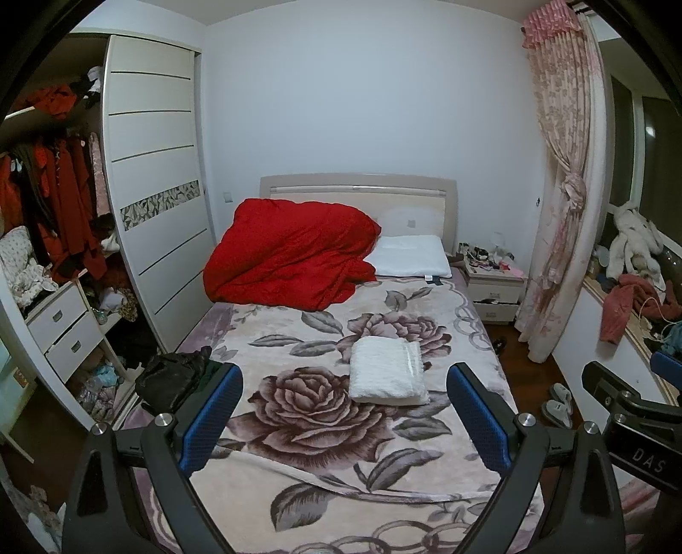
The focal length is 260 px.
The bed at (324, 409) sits 78.8 cm from the camera.
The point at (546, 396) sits 118.4 cm from the camera.
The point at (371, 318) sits 123.1 cm from the camera.
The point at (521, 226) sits 174.4 cm from the camera.
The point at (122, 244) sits 107.1 cm from the camera.
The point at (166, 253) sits 144.0 cm from the camera.
